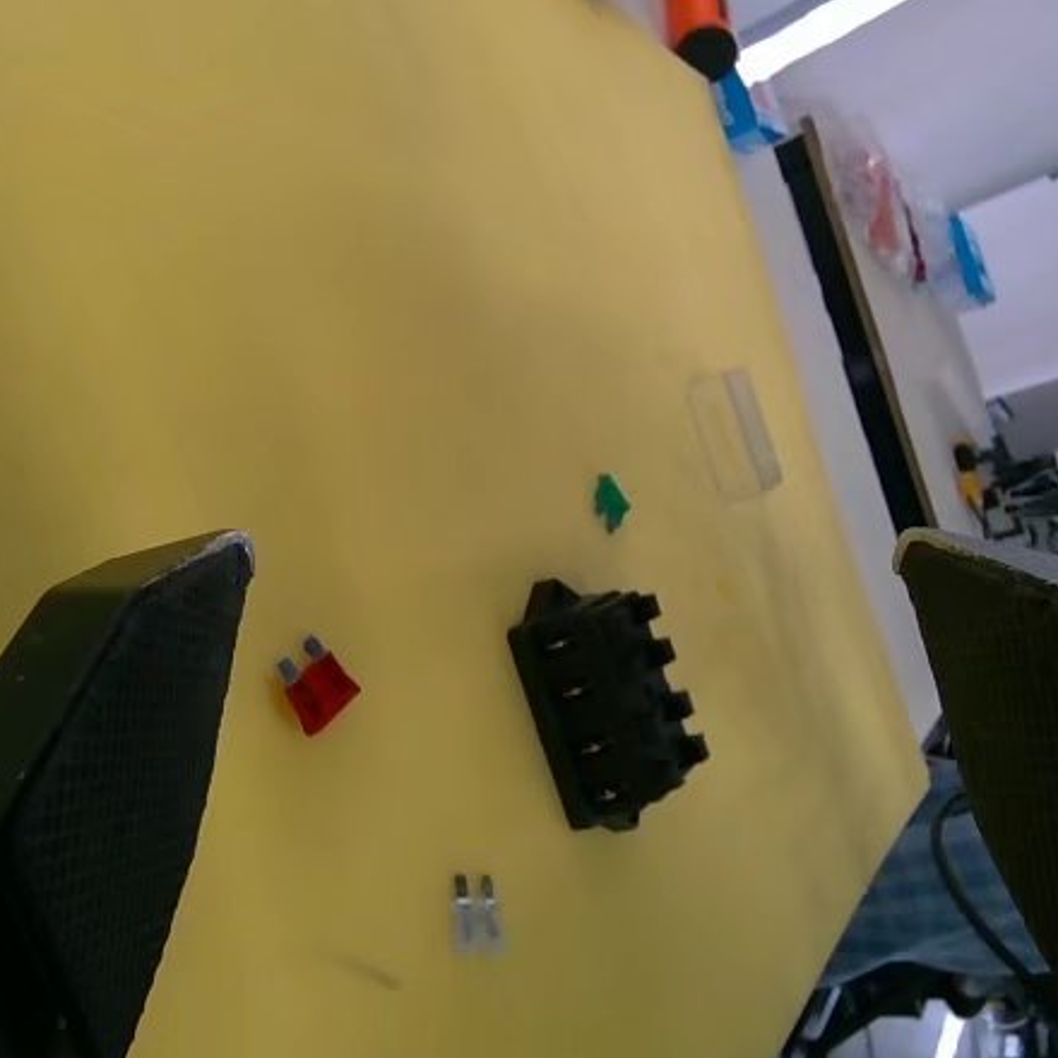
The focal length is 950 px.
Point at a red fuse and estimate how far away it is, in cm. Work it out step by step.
Pixel: (323, 688)
Edges: (291, 660), (335, 714)
Size in the image = √((335 - 291)² + (714 - 660)²) = 70 px
Actual size ≈ 1.6 cm
Distance from the camera = focal length × actual size / size in the image = 950 × 1.6 / 70 = 21.7 cm
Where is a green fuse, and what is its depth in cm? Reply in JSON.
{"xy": [611, 503], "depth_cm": 34.7}
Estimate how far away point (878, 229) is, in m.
1.212
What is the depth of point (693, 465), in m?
0.432
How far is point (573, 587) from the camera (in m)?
0.313
